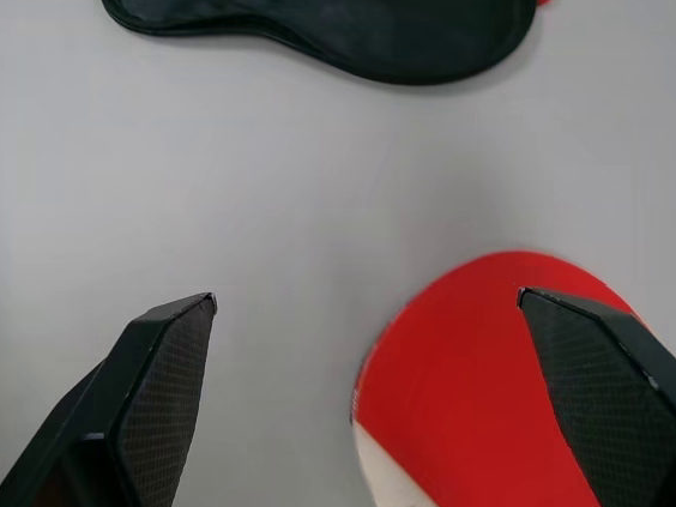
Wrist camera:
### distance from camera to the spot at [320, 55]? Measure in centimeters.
25.8

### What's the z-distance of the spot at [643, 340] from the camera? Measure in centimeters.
7.4

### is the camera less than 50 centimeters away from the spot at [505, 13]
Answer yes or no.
yes

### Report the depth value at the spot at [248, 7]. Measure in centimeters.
24.7

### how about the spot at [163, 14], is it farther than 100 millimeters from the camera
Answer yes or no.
yes

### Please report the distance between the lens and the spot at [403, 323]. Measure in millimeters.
217

